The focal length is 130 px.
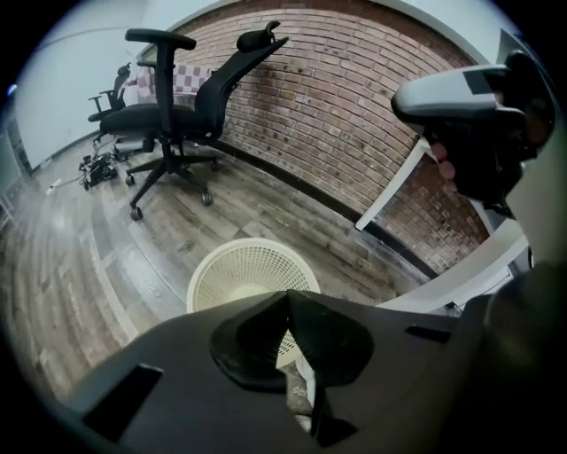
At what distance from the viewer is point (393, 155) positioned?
616mm

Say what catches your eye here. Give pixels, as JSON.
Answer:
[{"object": "black chair", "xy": [149, 121]}]

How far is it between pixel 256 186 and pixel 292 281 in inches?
29.55

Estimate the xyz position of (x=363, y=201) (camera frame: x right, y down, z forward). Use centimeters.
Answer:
(56.4, -16.6, 86.8)

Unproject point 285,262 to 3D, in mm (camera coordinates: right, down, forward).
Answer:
(2, 96, 336)

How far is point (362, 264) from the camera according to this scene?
2.389 feet

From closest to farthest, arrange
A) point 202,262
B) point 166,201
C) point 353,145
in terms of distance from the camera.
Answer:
point 202,262
point 166,201
point 353,145

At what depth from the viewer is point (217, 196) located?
74.0cm

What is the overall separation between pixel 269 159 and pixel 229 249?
36.56 inches

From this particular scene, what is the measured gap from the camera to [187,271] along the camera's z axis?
43.3cm

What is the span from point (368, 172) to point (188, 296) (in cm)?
102.1

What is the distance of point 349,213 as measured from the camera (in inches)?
37.86

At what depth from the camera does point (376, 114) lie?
1.767 ft

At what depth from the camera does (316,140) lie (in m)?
0.783

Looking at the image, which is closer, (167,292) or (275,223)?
(167,292)

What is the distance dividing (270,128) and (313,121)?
12.65 inches

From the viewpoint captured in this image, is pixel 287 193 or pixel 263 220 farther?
pixel 287 193

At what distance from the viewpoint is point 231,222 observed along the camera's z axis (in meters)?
0.653
